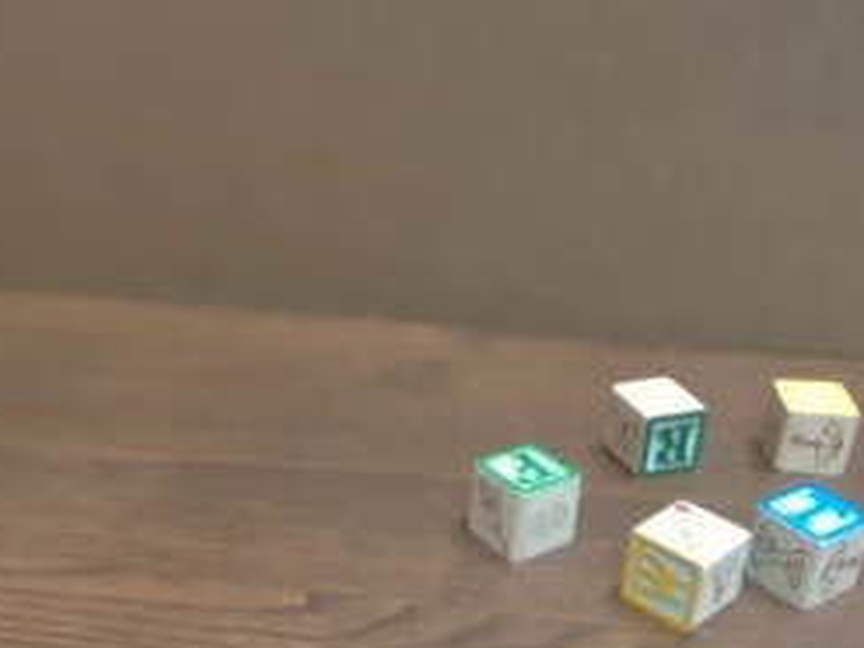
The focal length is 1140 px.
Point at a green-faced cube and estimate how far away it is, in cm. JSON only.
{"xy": [522, 513], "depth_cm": 41.6}
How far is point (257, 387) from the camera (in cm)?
55.2
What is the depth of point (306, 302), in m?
0.65
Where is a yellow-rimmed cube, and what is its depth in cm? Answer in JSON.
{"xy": [809, 429], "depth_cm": 47.9}
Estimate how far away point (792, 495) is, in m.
0.41
